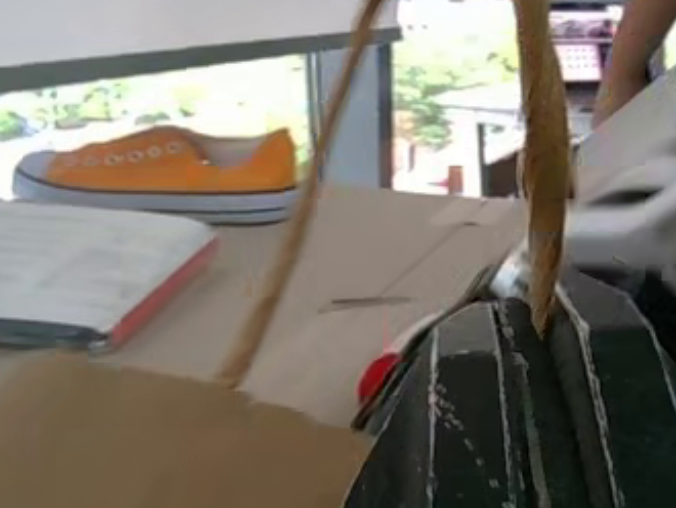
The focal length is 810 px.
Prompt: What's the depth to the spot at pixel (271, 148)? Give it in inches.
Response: About 29 in

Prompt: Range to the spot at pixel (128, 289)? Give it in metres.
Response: About 0.52 m

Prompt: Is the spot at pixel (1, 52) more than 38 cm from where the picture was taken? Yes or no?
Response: Yes

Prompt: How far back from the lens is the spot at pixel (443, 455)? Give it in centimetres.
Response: About 6 cm

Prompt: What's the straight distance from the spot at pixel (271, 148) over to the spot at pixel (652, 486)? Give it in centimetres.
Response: About 68 cm

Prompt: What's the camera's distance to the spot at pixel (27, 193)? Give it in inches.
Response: About 30 in

